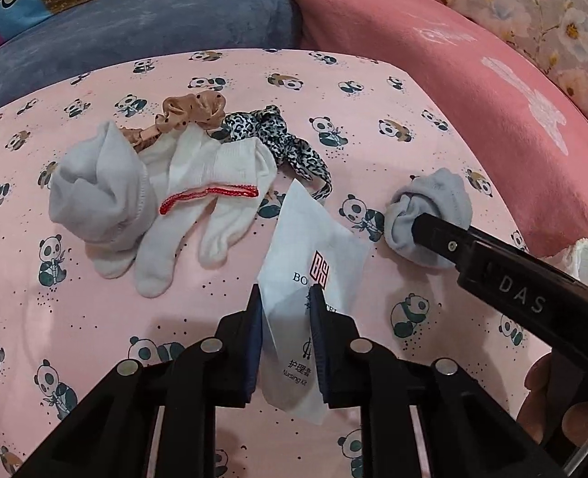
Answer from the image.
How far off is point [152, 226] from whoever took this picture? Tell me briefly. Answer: Seen from the camera, point [152, 226] lies at a depth of 142mm.
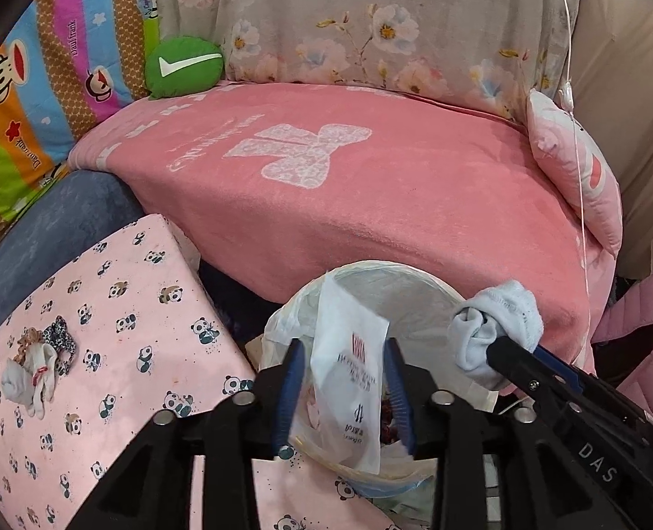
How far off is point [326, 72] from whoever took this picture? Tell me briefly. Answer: Seen from the camera, point [326, 72] lies at a depth of 813mm.
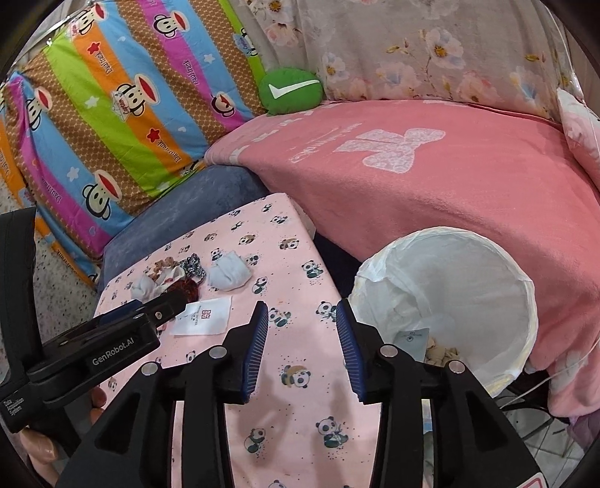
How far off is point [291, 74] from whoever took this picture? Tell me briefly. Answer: Seen from the camera, point [291, 74] lies at a depth of 1003mm.
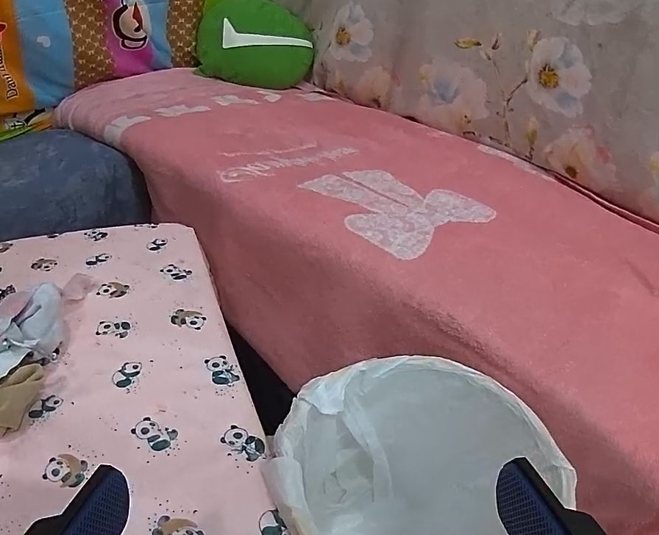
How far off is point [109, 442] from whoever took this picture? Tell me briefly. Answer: Seen from the camera, point [109, 442] lies at a depth of 297mm.
